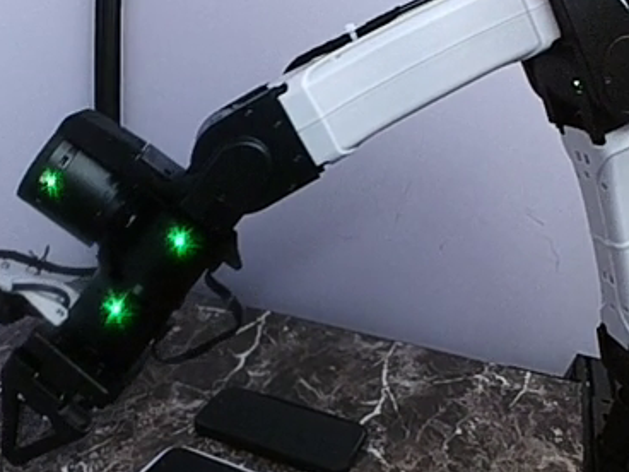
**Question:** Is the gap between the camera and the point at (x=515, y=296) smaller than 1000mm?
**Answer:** yes

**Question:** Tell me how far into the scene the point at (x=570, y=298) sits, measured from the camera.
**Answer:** 696mm

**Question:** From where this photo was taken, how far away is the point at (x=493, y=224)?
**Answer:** 712mm

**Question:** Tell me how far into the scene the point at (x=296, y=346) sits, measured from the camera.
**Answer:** 683mm

